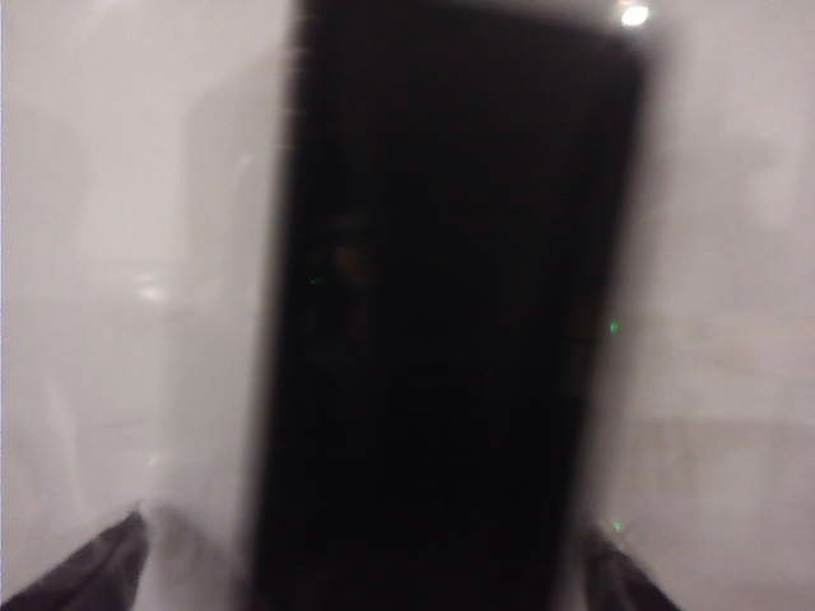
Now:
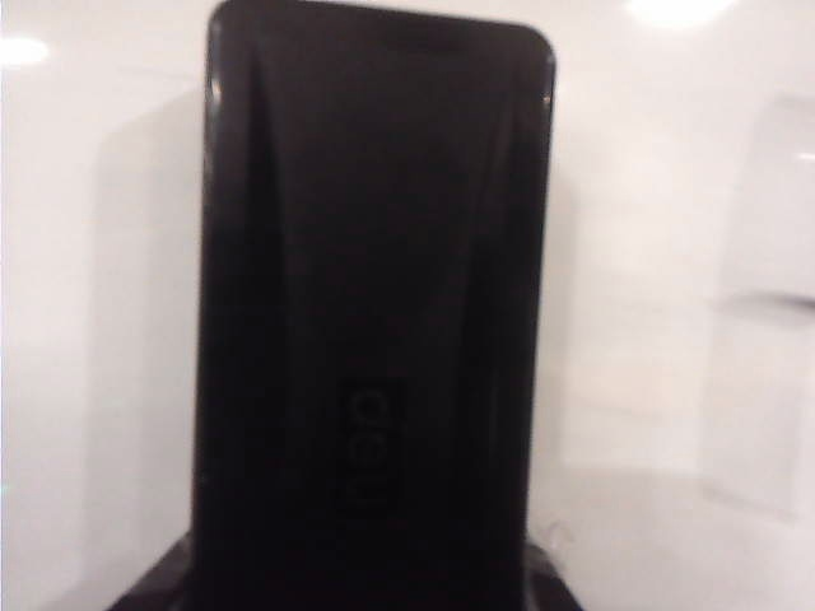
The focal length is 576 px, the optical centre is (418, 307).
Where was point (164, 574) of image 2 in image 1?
on the gripper
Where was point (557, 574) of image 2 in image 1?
on the gripper
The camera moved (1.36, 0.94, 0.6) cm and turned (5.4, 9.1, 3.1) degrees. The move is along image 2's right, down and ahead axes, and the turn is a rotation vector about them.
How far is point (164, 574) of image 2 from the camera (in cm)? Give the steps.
Same point in image 1: it moves with the camera, so can't triangulate
Depth by eye ≈ 8.0 cm
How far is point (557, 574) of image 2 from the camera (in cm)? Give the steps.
Same point in image 1: it moves with the camera, so can't triangulate
Depth by eye ≈ 8.3 cm
